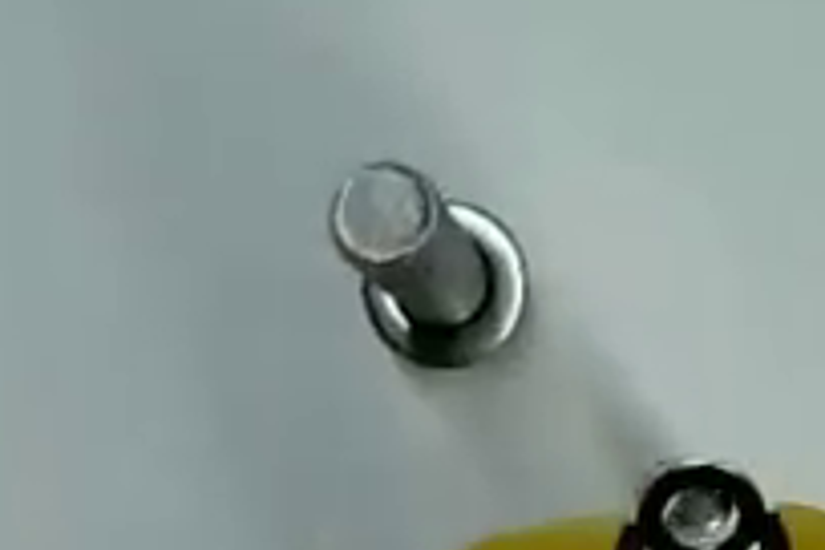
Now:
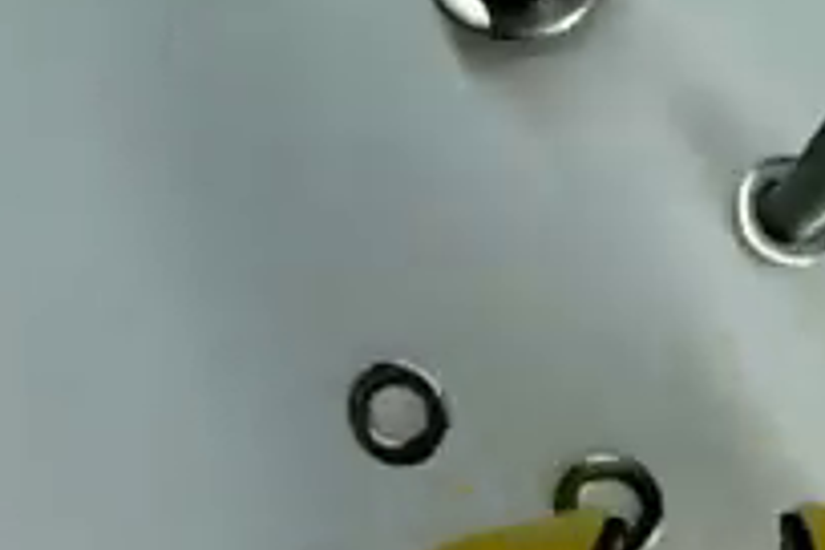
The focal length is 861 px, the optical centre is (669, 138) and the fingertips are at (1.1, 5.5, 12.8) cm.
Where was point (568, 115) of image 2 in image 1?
[493, 427]
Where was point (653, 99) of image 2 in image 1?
[576, 407]
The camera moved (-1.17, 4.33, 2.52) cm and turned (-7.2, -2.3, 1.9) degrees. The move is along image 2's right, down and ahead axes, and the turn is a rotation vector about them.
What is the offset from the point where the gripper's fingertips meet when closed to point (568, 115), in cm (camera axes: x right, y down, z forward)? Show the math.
Match in image 1: (493, 427)
Lens distortion: too large to triangulate
Estimated depth ~ 16.0 cm
Right of the camera = (x - centre x) * depth / focal length = (568 - 669) * 16.0 / 861 = -1.9 cm
Down from the camera = (y - centre y) * depth / focal length = (115 - 138) * 16.0 / 861 = -0.4 cm
Offset = (right, down, depth) - fingertips = (-1.9, -0.4, 16.0) - (1.1, 5.5, 12.8) = (-3.0, -5.9, 3.2) cm
Would closing now pinch that exact spot? no
